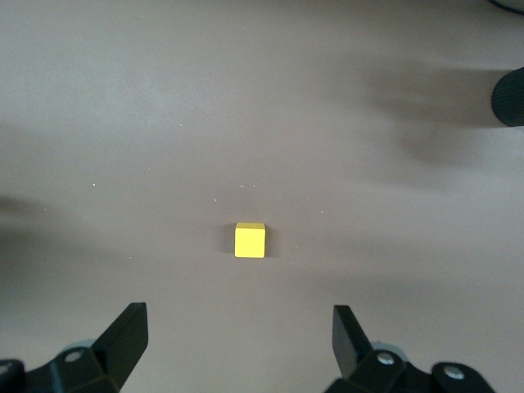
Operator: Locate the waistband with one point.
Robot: can't see any waistband
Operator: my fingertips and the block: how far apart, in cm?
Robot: 36.6 centimetres
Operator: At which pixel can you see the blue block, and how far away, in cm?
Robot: blue block not found
